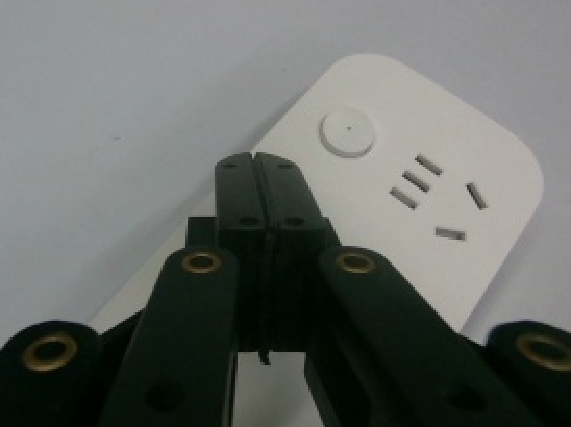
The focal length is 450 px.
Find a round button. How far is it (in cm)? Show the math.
Position in the image: (349, 134)
Edge pixels: (321, 133), (374, 133)
Size in pixels = 374 - 321 = 53 px
Actual size: about 1.5 cm
Depth = focal length * actual size / size in pixels = 450 * 1.5 / 53 = 12.7 cm
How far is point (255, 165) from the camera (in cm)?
10.9
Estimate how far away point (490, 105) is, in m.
0.17
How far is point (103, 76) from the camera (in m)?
0.17
